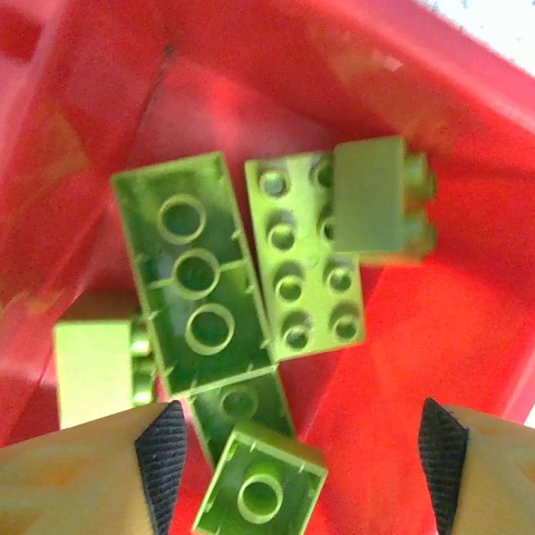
Given the small lime brick at [259, 495], is the red bin at [521, 223] left or right of it in the image?
Right
Direction in the image for moving the red bin at [521, 223] to the small lime brick at [259, 495]? Answer up or down.
Down
Moving the gripper 20 mm ahead, are its fingertips left short of the red bin at [521, 223]? Answer yes or no.
Yes
